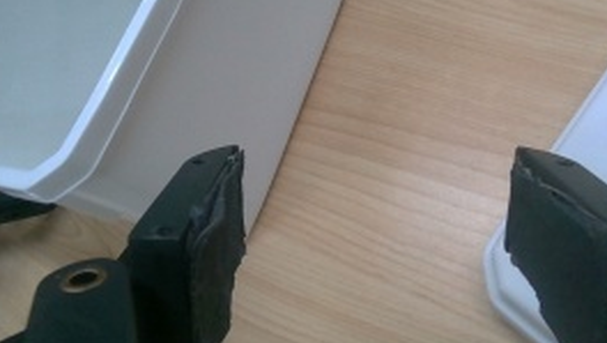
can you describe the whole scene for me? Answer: it's a close view looking down at a light wood-grain surface, with two dark, worn-looking gripper fingers reaching in from the lower left and the right. a pale container with a raised rim takes up the upper left, and part of a white object with a rounded edge shows at the right. the wood between the fingers is clear.
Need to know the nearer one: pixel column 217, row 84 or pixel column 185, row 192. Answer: pixel column 185, row 192
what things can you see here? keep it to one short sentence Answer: a pale container with a raised rim, part of another white object at the right, dark gripper fingers and a wood-grain surface.
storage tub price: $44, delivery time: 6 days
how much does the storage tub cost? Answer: it costs $44
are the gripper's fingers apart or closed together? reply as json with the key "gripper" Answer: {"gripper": "apart"}
